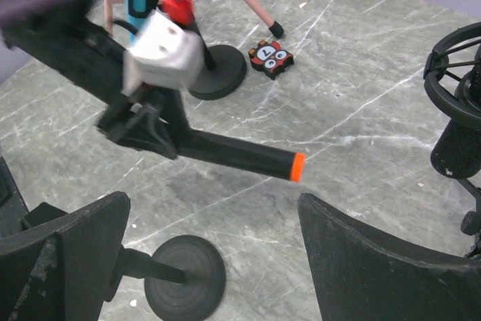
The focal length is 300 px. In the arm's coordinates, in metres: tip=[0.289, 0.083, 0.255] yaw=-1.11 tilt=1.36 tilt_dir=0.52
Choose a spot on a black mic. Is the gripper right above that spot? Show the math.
Black mic: at (473, 138)
Where the gripper would land: (278, 269)
Gap right in the picture: about 0.172 m
Gap up in the picture: about 0.066 m
Picture right, in the arm's axes = (cos(yaw), sin(yaw)) = (cos(-1.11), sin(-1.11)) = (0.445, -0.896)
Picture up, in the arm's axes = (-sin(yaw), cos(yaw)) = (0.896, 0.445)
Move = gap right * picture right + gap up * picture up = 0.172 * (0.445, -0.896) + 0.066 * (0.896, 0.445) = (0.136, -0.125) m
New position = tip + move = (0.289, 0.083) + (0.136, -0.125) = (0.425, -0.042) m
Distance to move = sqrt(0.136^2 + (-0.125)^2) = 0.185 m
Lined up (within 0.02 m)? 0.185 >= 0.02, so no
